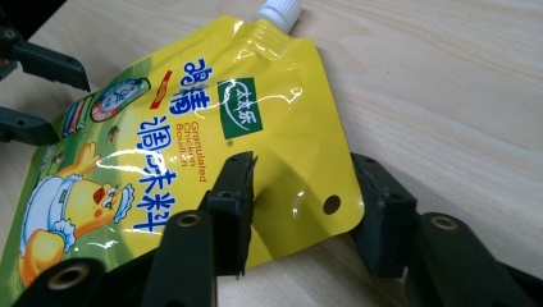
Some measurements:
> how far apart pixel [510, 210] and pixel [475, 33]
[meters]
About 0.078 m, straight-line.
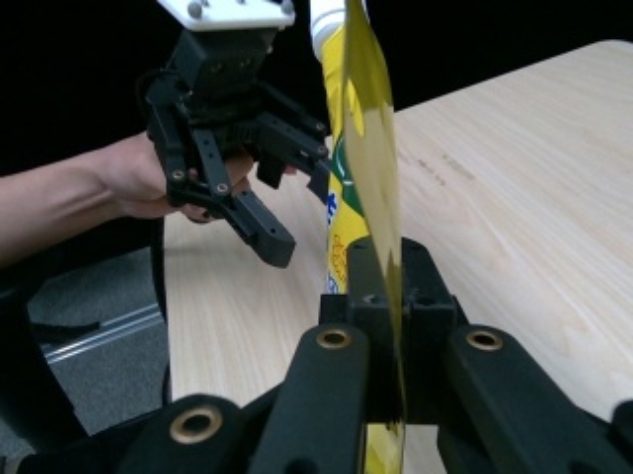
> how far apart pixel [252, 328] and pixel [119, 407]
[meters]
About 0.949 m, straight-line.
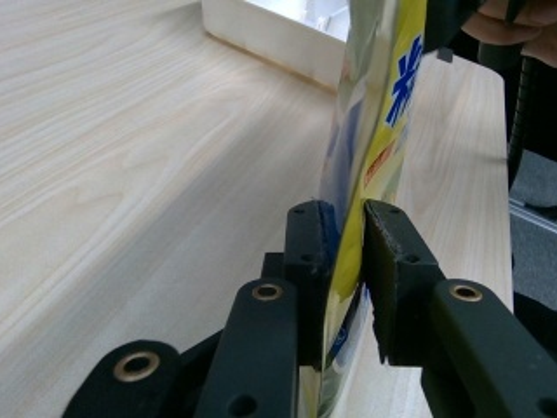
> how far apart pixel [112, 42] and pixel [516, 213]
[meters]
About 1.387 m, straight-line.
